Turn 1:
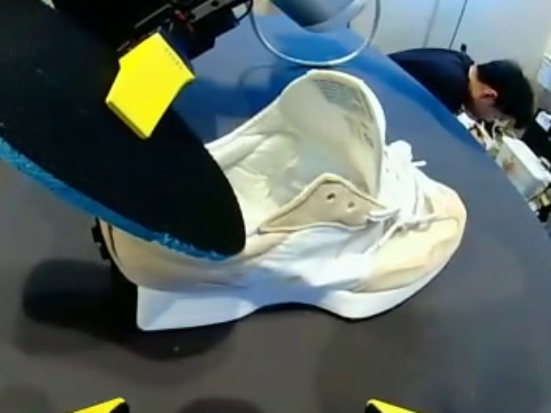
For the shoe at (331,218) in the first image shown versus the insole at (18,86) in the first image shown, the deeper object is the shoe.
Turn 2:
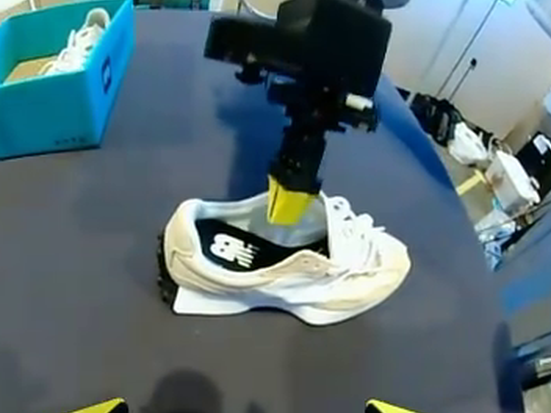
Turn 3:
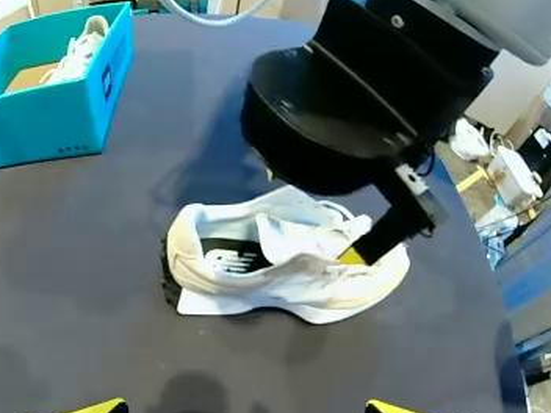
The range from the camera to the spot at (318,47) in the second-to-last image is 18.9 cm.
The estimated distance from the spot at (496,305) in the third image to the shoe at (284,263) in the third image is 41.4 cm.
